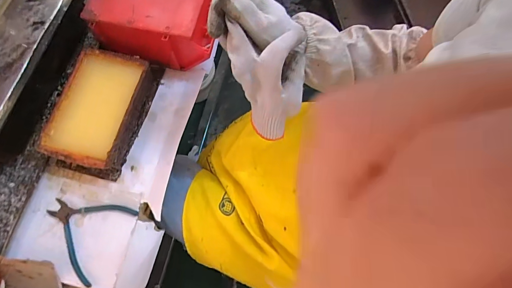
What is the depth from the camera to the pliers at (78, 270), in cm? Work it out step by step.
Edge pixels: (137, 209), (86, 287)
Actual size parallel to the image plane ≈ 15.6 cm
Size in pixels = √((137 - 86)² + (287 - 209)²) = 93 px
Focal length ≈ 290 px
Depth = focal length · actual size / size in pixels = 290 · 15.6 / 93 = 48.6 cm
